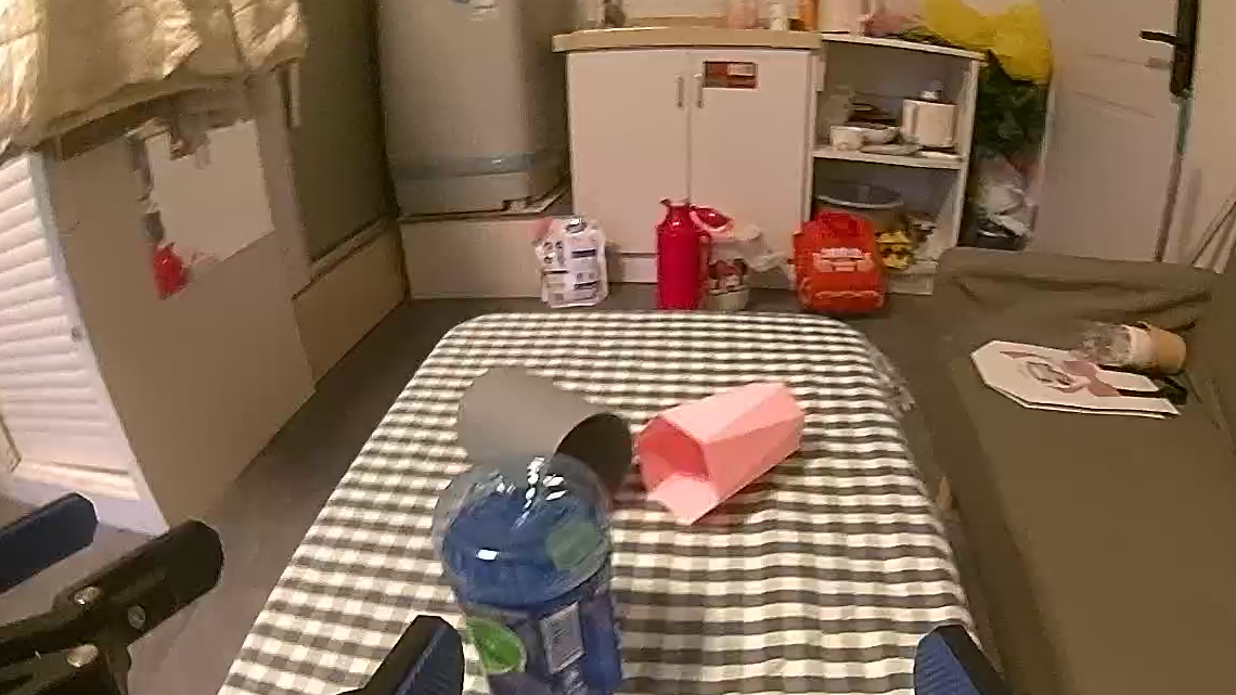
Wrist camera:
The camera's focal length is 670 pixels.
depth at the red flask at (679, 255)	1641 mm
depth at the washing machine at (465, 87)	1641 mm
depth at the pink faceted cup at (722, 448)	376 mm
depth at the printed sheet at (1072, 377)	962 mm
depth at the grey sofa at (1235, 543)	637 mm
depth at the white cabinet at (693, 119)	1770 mm
